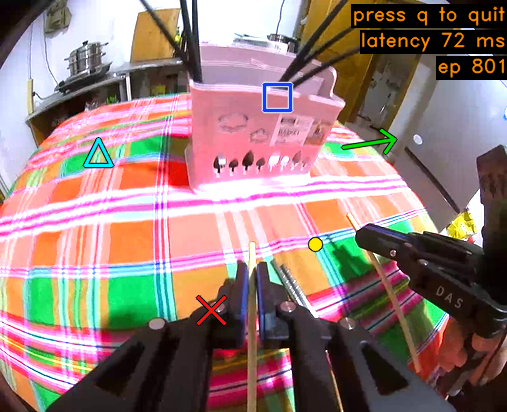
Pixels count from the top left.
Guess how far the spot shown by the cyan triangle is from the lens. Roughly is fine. 201mm
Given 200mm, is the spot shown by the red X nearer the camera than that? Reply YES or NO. YES
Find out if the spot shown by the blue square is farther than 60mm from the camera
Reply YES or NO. YES
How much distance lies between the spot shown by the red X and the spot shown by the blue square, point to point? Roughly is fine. 149mm
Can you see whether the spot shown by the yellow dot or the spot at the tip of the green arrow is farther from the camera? the spot at the tip of the green arrow
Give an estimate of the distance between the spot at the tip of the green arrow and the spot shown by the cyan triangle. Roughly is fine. 3215mm
